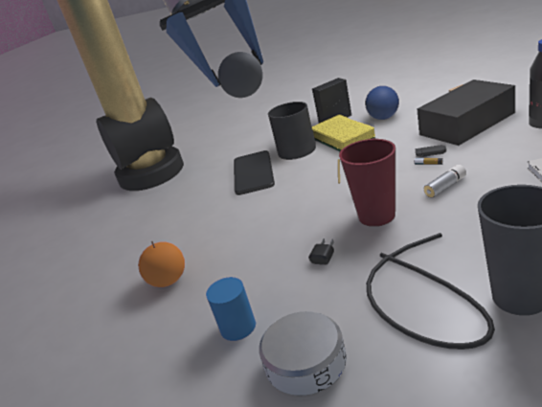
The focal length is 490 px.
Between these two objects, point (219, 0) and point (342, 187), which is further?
point (342, 187)

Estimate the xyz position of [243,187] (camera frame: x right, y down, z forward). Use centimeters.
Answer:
(-4.8, -2.9, 86.3)

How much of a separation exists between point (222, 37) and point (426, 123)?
1.489 meters

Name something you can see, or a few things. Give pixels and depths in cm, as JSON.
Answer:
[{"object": "box", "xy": [466, 111], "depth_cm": 80.9}, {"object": "ball", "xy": [382, 102], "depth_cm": 94.7}, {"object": "cup", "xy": [372, 179], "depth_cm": 63.8}]

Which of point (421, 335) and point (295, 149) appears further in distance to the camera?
point (295, 149)

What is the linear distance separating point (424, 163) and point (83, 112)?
3.950 ft

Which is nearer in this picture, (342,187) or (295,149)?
(342,187)

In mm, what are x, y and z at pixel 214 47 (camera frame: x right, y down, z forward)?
(-229, -639, 2006)

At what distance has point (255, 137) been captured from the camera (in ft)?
3.511

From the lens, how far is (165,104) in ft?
4.772

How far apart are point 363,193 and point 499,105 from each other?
1.197 feet

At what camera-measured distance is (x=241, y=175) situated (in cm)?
90.4

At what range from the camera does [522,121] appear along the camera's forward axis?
33.41 inches

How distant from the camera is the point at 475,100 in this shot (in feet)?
2.754

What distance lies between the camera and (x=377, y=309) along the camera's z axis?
1.781ft

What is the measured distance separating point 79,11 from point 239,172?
38.9 centimetres

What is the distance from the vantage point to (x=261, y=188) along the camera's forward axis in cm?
85.2

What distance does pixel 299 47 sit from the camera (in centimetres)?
166.9
